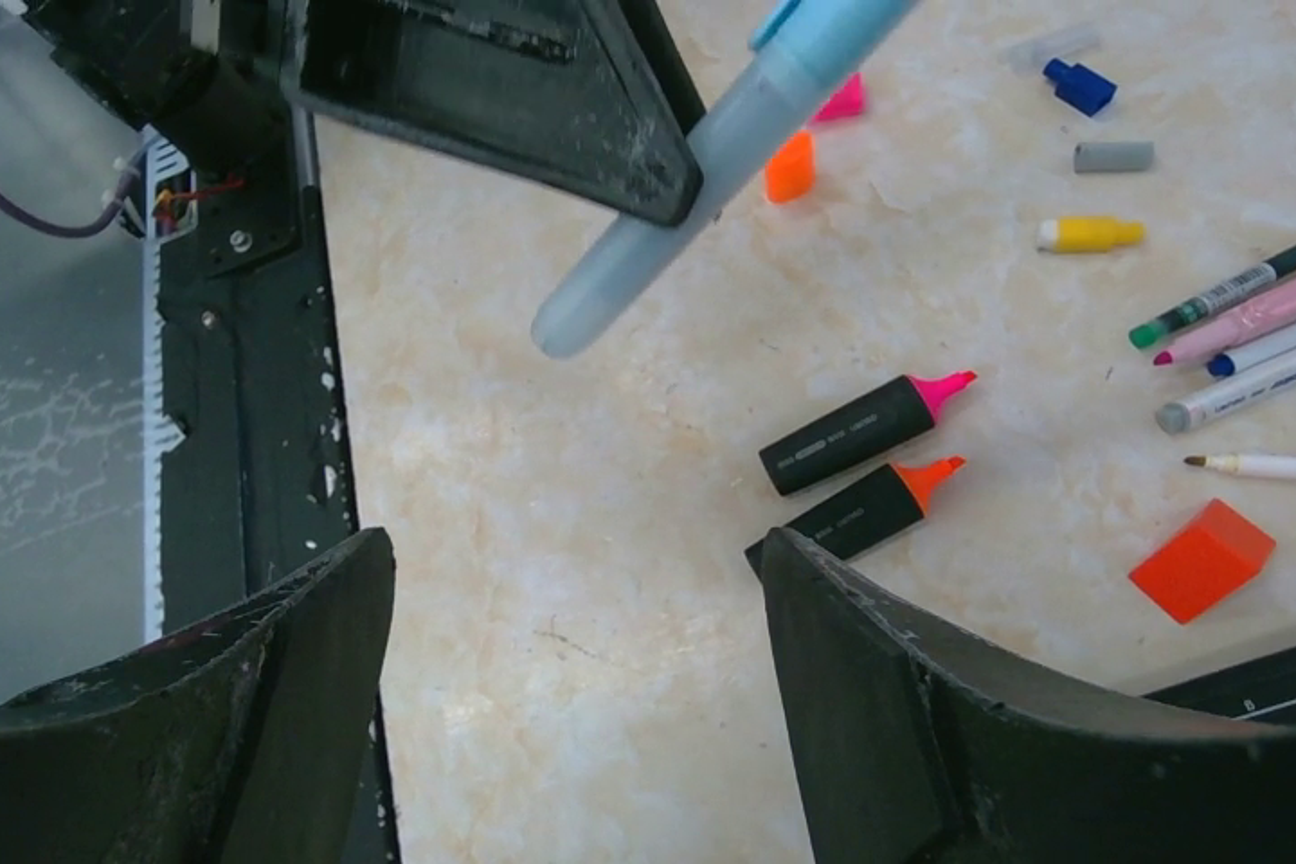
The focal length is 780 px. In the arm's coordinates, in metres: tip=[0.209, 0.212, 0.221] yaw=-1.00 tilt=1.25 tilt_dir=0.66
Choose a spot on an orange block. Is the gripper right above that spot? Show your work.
Orange block: at (1212, 558)
Spot straight below the gripper: (708, 652)
Offset right in the picture: about 0.190 m
Offset up in the picture: about 0.026 m
Picture right, in the arm's axes = (cos(yaw), sin(yaw)) = (cos(-1.00), sin(-1.00)) = (0.540, -0.841)
Picture up, in the arm's axes = (-sin(yaw), cos(yaw)) = (0.841, 0.540)
Move = offset right * picture right + offset up * picture up = 0.190 * (0.540, -0.841) + 0.026 * (0.841, 0.540) = (0.124, -0.146) m
Goal = tip + move = (0.209, 0.212) + (0.124, -0.146) = (0.333, 0.066) m
Distance to move = sqrt(0.124^2 + (-0.146)^2) = 0.192 m
Lined up (within 0.02 m)? 0.192 >= 0.02, so no
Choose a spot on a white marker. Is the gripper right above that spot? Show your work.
White marker: at (1275, 377)
Spot straight below the gripper: (708, 652)
Offset right in the picture: about 0.232 m
Offset up in the picture: about 0.099 m
Picture right, in the arm's axes = (cos(yaw), sin(yaw)) = (cos(-1.00), sin(-1.00)) = (0.540, -0.841)
Picture up, in the arm's axes = (-sin(yaw), cos(yaw)) = (0.841, 0.540)
Move = offset right * picture right + offset up * picture up = 0.232 * (0.540, -0.841) + 0.099 * (0.841, 0.540) = (0.209, -0.142) m
Goal = tip + move = (0.209, 0.212) + (0.209, -0.142) = (0.418, 0.070) m
Distance to move = sqrt(0.209^2 + (-0.142)^2) = 0.253 m
Lined up (within 0.02 m)? 0.253 >= 0.02, so no
